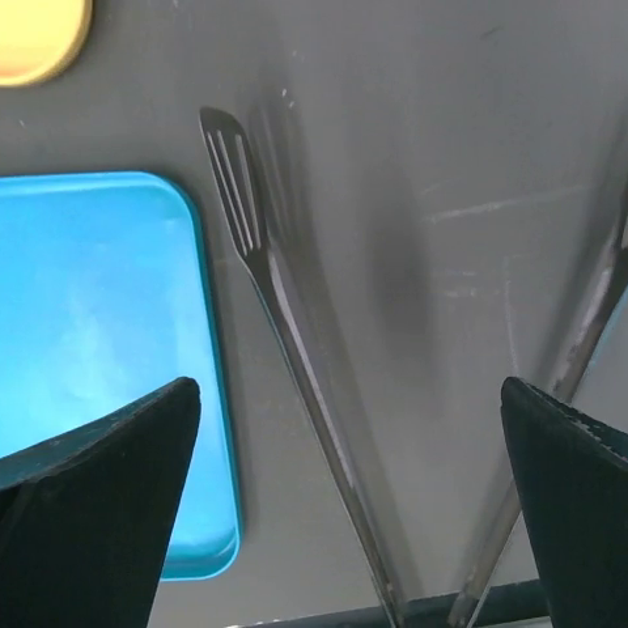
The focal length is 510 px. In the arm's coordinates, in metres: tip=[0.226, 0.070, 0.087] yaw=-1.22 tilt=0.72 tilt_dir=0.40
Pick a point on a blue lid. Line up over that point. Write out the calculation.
Blue lid: at (76, 313)
Where the gripper would land: (359, 337)
Offset right in the picture ≈ -0.124 m
Offset up in the picture ≈ 0.009 m
Picture right, in the arm's axes = (cos(yaw), sin(yaw)) = (cos(-1.22), sin(-1.22)) = (0.344, -0.939)
Picture up, in the arm's axes = (-sin(yaw), cos(yaw)) = (0.939, 0.344)
Move = offset right × picture right + offset up × picture up = -0.124 × (0.344, -0.939) + 0.009 × (0.939, 0.344) = (-0.034, 0.120) m
Goal = tip + move = (0.226, 0.070) + (-0.034, 0.120) = (0.192, 0.190) m
Length of the move = √((-0.034)² + 0.120²) = 0.125 m
Lined up to begin with (within 0.02 m)? 0.125 ≥ 0.02, so no
